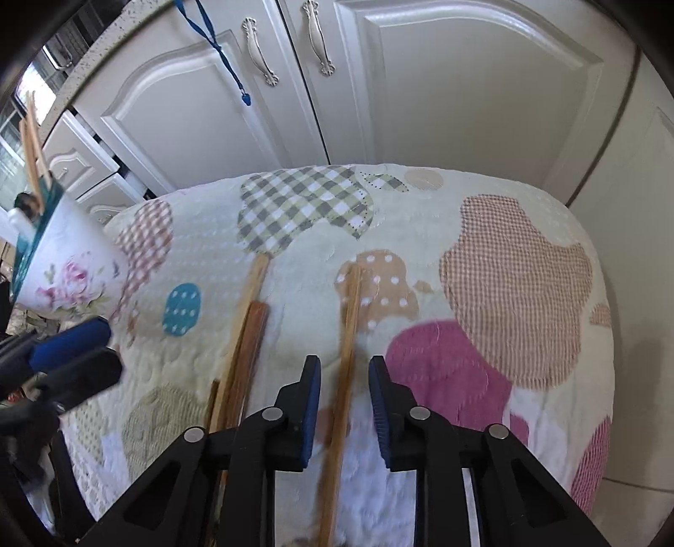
Measure the spot at (161, 435) to the patchwork quilt @ (518, 269), straight line. Round it.
Looks like 0.27 m.
Depth estimate for the patchwork quilt @ (518, 269), please. Round it.
It's about 0.13 m away.
Estimate depth: the spot at (184, 316). Round it.
0.16 m or so.
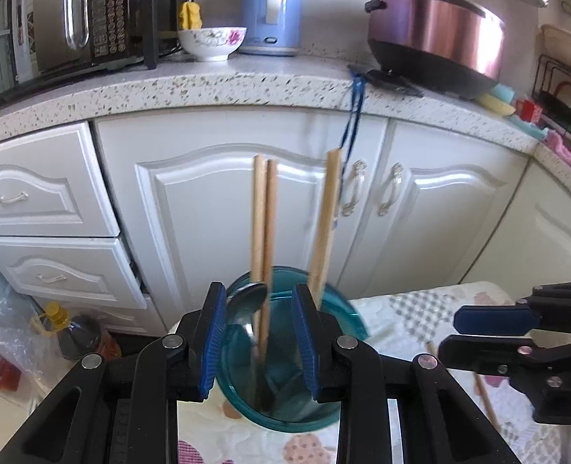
Measure the oil bottle @ (81, 336) to the teal-rimmed utensil holder @ (292, 417), straight line. Round it.
Looks like 0.61 m.
Depth estimate for the speckled counter @ (261, 81), please. Round it.
It's about 0.29 m away.
Estimate depth: the teal-rimmed utensil holder @ (292, 417). Round it.
0.16 m or so.
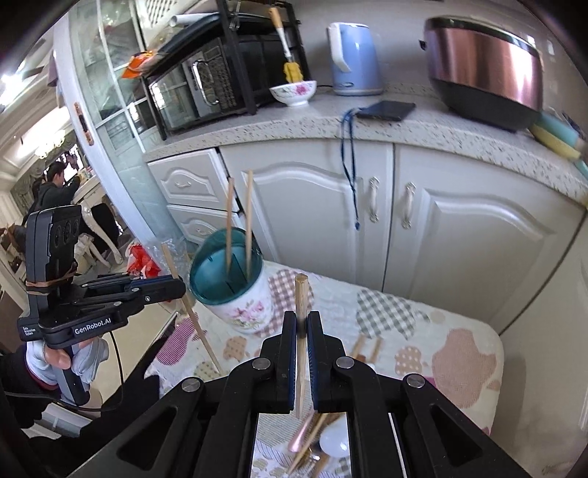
Measure the spot at (464, 251) to the white spoon @ (334, 441), straight line. Round it.
Looks like 0.44 m.
Depth estimate for the white spoon @ (334, 441), please. Round it.
It's about 0.23 m away.
Estimate depth: the spot at (452, 117). Round it.
0.29 m or so.
